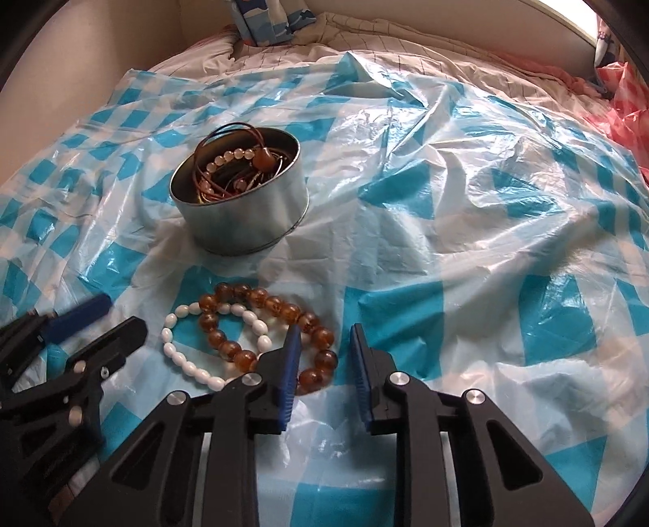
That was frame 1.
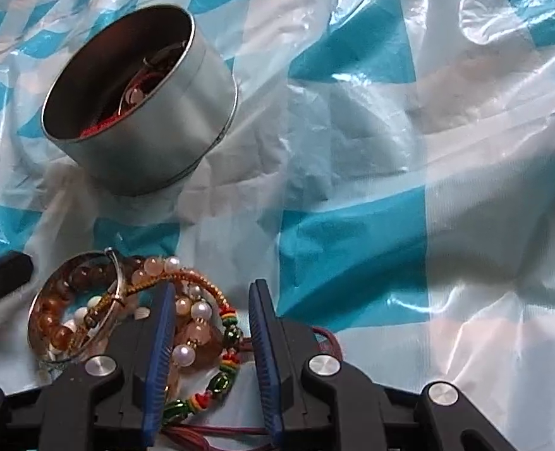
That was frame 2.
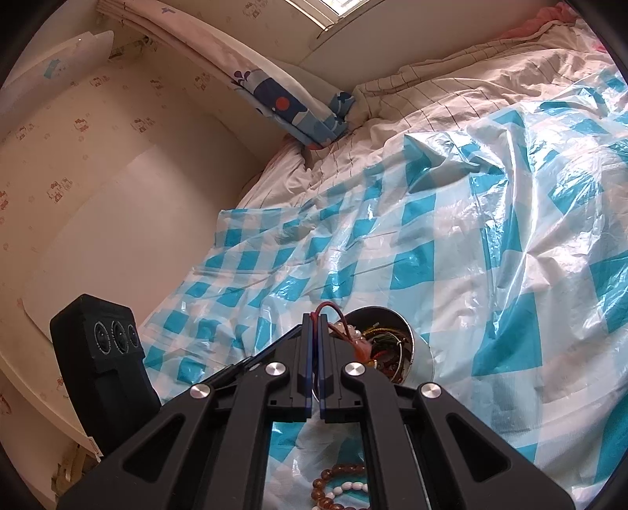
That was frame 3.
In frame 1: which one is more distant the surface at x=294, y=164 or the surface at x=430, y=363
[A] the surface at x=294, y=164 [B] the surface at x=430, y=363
A
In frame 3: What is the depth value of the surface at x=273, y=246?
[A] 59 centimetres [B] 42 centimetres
A
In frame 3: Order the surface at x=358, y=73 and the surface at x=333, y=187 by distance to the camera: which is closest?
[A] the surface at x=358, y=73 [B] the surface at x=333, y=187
B
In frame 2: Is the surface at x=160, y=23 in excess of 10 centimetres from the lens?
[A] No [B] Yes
B
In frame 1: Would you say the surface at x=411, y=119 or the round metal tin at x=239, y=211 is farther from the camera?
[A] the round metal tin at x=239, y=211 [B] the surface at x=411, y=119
B
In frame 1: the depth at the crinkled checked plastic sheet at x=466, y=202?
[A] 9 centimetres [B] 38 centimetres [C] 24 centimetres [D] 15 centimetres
D
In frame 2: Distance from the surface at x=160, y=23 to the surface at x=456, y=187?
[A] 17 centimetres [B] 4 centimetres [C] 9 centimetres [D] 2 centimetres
A
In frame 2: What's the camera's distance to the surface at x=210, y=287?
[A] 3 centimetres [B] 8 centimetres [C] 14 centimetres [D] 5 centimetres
C
